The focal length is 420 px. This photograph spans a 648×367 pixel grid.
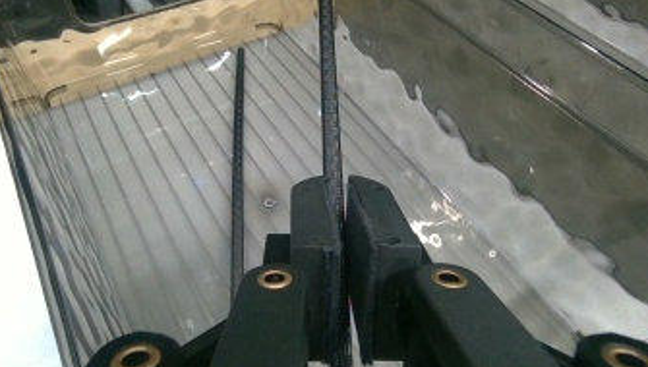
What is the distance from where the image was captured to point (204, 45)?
25.0 centimetres

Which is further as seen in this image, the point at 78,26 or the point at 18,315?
the point at 78,26

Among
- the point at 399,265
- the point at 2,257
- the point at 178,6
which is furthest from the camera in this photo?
the point at 178,6

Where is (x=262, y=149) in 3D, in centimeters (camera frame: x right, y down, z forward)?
(-3.2, -1.7, 21.3)

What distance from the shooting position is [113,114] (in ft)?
0.718

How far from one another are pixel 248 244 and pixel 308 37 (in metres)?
0.139

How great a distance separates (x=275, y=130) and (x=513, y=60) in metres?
0.115

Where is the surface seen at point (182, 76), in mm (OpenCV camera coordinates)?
(-82, -63, 240)

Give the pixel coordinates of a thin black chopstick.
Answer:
[329,99]

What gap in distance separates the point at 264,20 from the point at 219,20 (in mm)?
30

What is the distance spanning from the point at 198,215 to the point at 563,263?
150mm

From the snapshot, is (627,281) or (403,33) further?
(403,33)

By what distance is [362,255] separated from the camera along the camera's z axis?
3.27 inches

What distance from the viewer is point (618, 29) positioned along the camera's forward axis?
0.291m

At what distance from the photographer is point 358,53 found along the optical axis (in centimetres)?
21.7

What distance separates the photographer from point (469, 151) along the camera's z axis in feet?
0.592

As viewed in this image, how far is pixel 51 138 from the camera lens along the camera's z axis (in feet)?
0.619

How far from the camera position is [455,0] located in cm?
19.7
